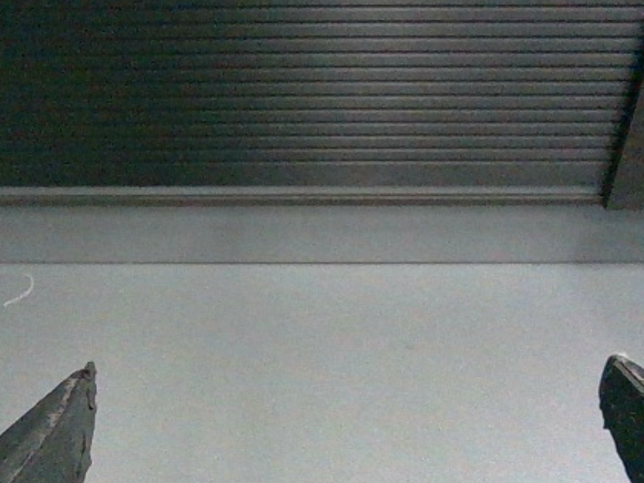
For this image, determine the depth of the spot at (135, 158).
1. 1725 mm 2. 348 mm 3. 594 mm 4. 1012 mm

4

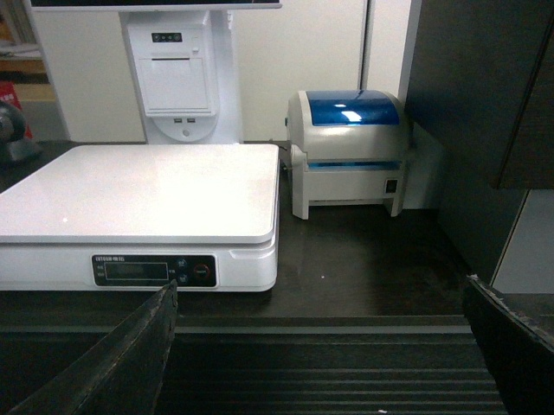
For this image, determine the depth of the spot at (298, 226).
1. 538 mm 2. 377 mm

1

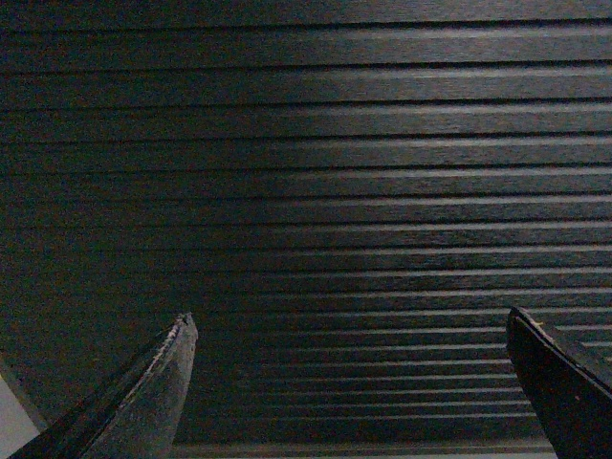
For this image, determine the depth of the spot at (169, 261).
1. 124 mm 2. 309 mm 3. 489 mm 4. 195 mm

2

